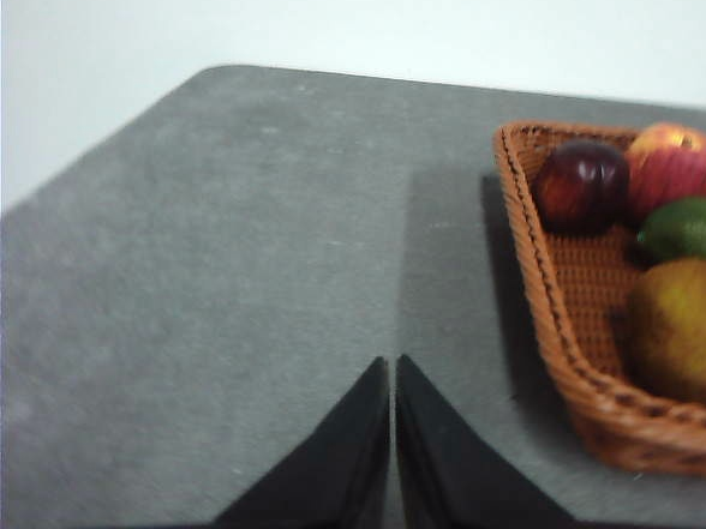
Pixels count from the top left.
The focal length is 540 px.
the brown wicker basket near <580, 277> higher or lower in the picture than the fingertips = higher
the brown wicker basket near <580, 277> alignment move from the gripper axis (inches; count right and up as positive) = (4.6, -2.8)
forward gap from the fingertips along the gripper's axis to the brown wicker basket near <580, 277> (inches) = 8.3
